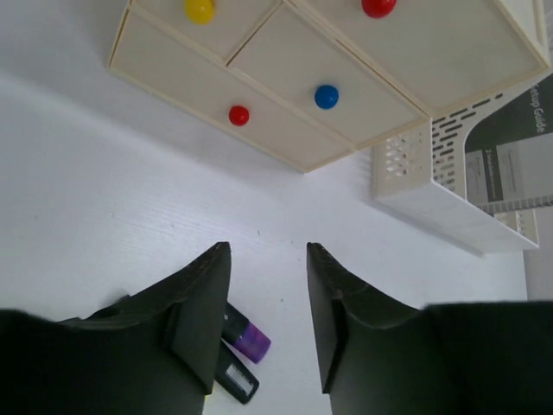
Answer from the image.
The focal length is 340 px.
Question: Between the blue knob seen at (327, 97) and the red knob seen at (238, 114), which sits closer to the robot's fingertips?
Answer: The blue knob

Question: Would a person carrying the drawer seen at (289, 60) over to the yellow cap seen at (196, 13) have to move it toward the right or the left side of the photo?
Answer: Left

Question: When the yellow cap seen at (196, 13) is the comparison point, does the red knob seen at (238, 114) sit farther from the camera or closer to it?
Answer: Farther

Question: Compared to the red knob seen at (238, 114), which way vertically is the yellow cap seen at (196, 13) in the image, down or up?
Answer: Up

